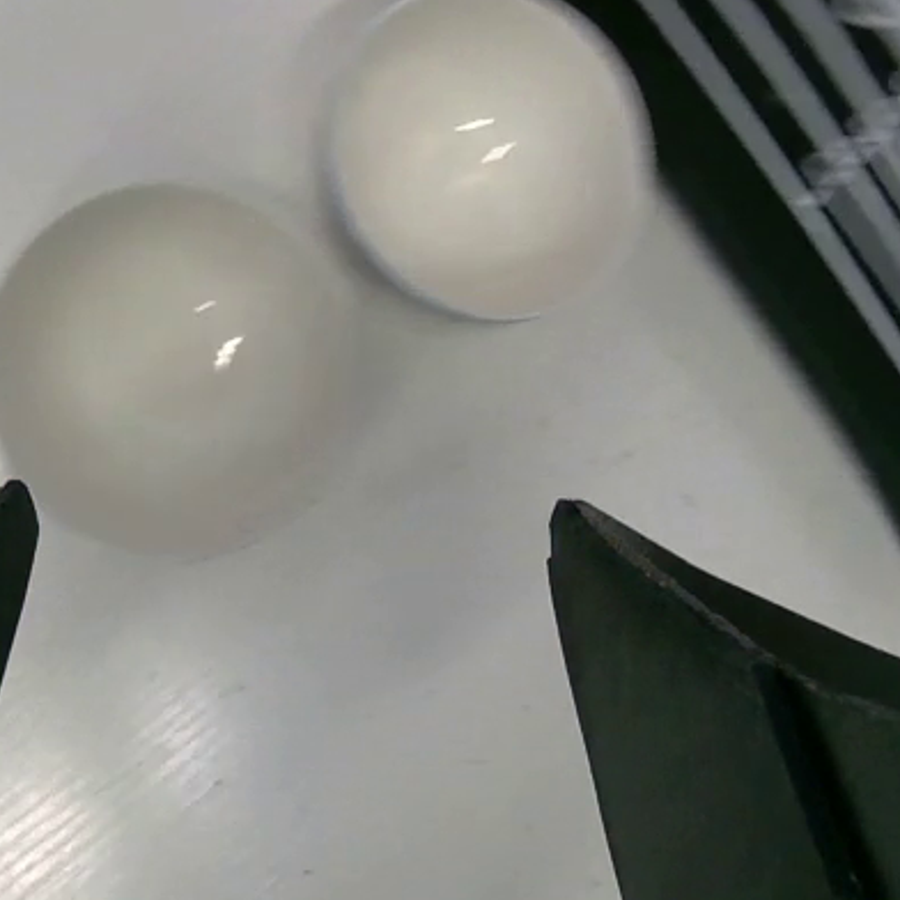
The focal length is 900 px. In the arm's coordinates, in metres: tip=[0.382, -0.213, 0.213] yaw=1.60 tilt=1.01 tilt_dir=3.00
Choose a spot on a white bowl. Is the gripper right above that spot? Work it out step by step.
White bowl: pixel (490, 132)
Spot straight below the gripper: (186, 507)
Offset right in the image ~ 0.111 m
Offset up in the image ~ 0.144 m
Image right, in the arm's axes = (cos(yaw), sin(yaw)) = (cos(1.60), sin(1.60)) = (-0.029, 1.000)
Image up, in the arm's axes = (-sin(yaw), cos(yaw)) = (-1.000, -0.029)
Move = offset right * image right + offset up * image up = 0.111 * (-0.029, 1.000) + 0.144 * (-1.000, -0.029) = (-0.147, 0.107) m
New position = tip + move = (0.382, -0.213) + (-0.147, 0.107) = (0.235, -0.106) m
Distance to move = sqrt((-0.147)**2 + 0.107**2) = 0.182 m
Lined up (within 0.02 m)? 0.182 >= 0.02, so no
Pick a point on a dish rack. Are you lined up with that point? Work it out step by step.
Dish rack: pixel (882, 63)
Spot straight below the gripper: (186, 507)
Offset right in the image ~ 0.262 m
Offset up in the image ~ 0.176 m
Image right, in the arm's axes = (cos(yaw), sin(yaw)) = (cos(1.60), sin(1.60)) = (-0.029, 1.000)
Image up, in the arm's axes = (-sin(yaw), cos(yaw)) = (-1.000, -0.029)
Move = offset right * image right + offset up * image up = 0.262 * (-0.029, 1.000) + 0.176 * (-1.000, -0.029) = (-0.184, 0.257) m
New position = tip + move = (0.382, -0.213) + (-0.184, 0.257) = (0.198, 0.044) m
Distance to move = sqrt((-0.184)**2 + 0.257**2) = 0.316 m
Lined up (within 0.02 m)? 0.316 >= 0.02, so no
